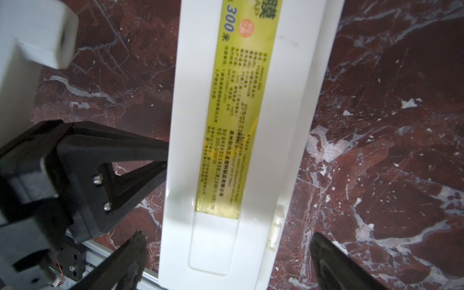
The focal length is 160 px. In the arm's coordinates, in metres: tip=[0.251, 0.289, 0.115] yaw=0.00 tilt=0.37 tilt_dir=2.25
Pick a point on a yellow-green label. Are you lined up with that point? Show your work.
Yellow-green label: pixel (249, 17)
Where the gripper would land: (231, 229)
Error right in the image ≈ 0.008 m
Error up in the image ≈ 0.111 m
Image right, in the arm's axes = (cos(yaw), sin(yaw)) = (cos(0.00), sin(0.00)) = (1.000, 0.000)
Image up, in the arm's axes = (-sin(yaw), cos(yaw)) = (0.000, 1.000)
Move = error right × image right + error up × image up = 0.008 × (1.000, 0.000) + 0.111 × (0.000, 1.000) = (0.008, 0.111) m
New position = tip + move = (0.251, 0.289) + (0.008, 0.111) = (0.259, 0.400) m
Distance to move = √(0.008² + 0.111²) = 0.111 m
Lined up (within 0.02 m)? 0.111 ≥ 0.02, so no
